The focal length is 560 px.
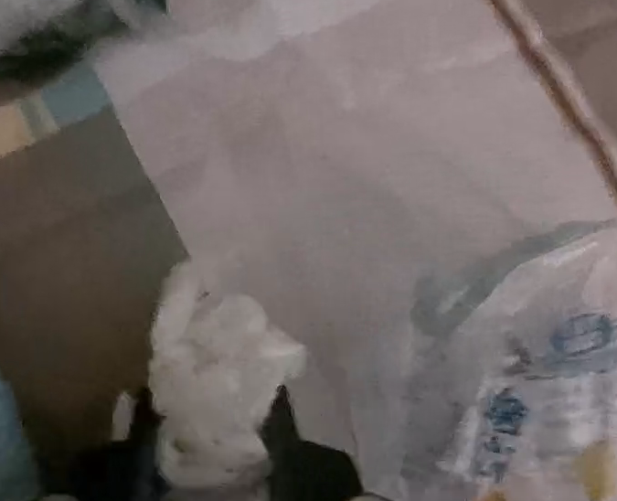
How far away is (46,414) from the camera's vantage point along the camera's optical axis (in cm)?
11.5

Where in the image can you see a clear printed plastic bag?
(525, 390)

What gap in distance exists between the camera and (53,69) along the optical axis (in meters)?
0.14

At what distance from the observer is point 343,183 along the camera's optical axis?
15.0cm

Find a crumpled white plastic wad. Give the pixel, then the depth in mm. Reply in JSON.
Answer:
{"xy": [220, 372], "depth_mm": 112}

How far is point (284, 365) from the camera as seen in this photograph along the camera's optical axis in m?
0.12

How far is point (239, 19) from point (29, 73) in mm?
63

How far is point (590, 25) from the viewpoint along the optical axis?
203 millimetres

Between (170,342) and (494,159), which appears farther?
(494,159)

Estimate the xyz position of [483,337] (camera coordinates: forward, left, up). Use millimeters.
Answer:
(150, -49, -24)

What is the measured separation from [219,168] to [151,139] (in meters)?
0.02

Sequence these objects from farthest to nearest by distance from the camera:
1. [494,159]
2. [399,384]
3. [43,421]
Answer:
[494,159], [399,384], [43,421]

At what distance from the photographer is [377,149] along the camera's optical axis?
156mm

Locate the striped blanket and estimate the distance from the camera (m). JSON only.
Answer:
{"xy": [324, 43], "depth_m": 0.162}

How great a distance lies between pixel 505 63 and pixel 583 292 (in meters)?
0.08

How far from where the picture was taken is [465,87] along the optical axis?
0.17m

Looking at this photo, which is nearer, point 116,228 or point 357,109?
point 116,228

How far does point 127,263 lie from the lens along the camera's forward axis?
130 mm

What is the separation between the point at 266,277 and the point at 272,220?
0.01 m

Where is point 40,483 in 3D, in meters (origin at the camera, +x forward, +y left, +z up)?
(0.102, 0.055, -0.050)
